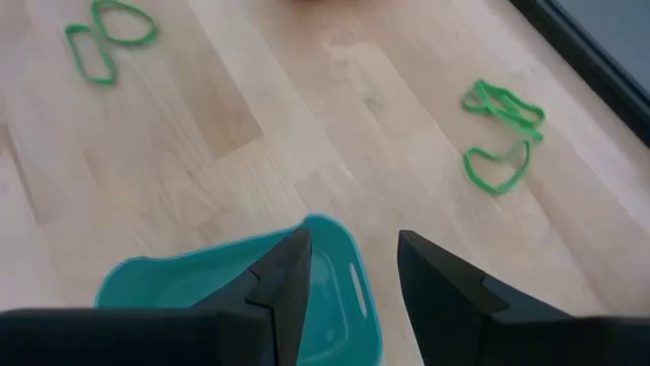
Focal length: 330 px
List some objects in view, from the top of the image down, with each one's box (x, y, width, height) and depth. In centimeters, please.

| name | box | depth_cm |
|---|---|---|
| green rubber band | [65, 24, 52, 60] | 31.2 |
| green rubber band | [461, 80, 84, 62] | 30.5 |
| green rubber band | [463, 140, 67, 55] | 27.8 |
| teal plastic container | [95, 215, 287, 151] | 23.4 |

